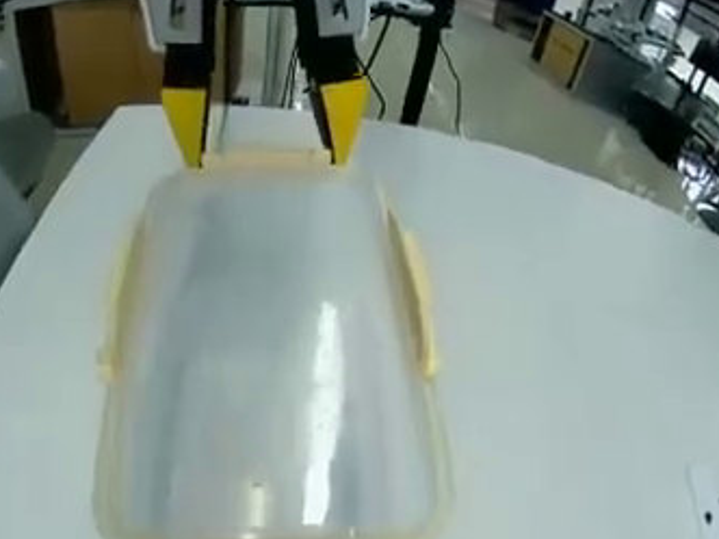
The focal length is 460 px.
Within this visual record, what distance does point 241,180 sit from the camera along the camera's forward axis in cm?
22.1

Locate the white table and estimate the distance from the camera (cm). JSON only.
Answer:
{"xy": [590, 427], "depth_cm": 30.3}

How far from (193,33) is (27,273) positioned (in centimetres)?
23.9

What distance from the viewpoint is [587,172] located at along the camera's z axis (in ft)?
9.063

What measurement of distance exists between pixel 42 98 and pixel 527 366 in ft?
7.637

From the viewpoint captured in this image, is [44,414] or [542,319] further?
[542,319]

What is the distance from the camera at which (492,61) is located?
4.228 meters

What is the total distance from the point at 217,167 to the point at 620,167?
3665 millimetres

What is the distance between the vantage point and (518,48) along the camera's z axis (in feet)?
17.210

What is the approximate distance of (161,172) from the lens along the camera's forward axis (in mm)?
406

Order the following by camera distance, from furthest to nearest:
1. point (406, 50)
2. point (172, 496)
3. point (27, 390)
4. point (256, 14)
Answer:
point (406, 50)
point (256, 14)
point (27, 390)
point (172, 496)

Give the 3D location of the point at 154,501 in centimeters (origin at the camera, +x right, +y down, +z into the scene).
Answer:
(-7.6, 8.8, 14.5)

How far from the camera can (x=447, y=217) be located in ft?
1.456

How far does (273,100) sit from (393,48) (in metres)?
2.121

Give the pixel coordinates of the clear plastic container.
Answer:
[267,373]

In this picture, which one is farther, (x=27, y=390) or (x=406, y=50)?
(x=406, y=50)

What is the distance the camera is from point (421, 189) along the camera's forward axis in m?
0.469

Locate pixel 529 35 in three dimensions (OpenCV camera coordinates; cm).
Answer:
(240.9, -321.7, 532.4)

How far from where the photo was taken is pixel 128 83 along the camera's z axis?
1715 millimetres
